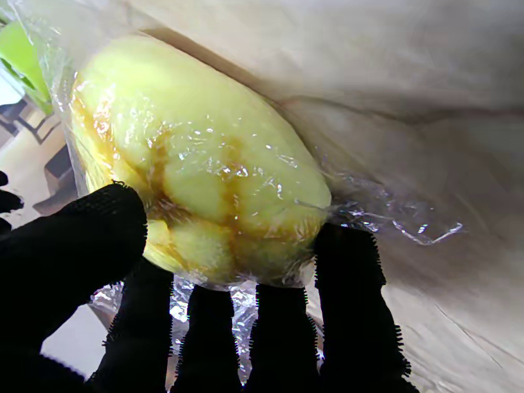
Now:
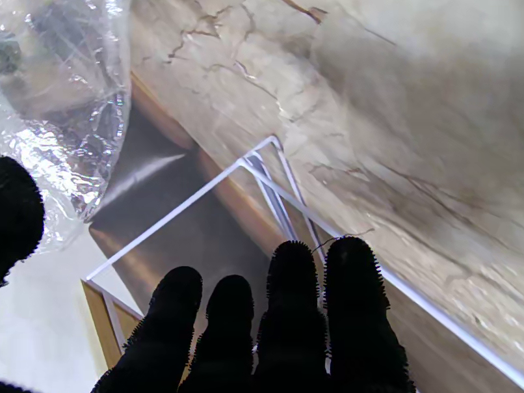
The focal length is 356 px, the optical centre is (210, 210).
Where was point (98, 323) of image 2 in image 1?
out of view
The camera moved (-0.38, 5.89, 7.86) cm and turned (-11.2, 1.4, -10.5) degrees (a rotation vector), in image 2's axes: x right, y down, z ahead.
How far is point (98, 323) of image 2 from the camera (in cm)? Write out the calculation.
Same point in image 1: out of view, so can't triangulate
Depth ≈ 23.6 cm
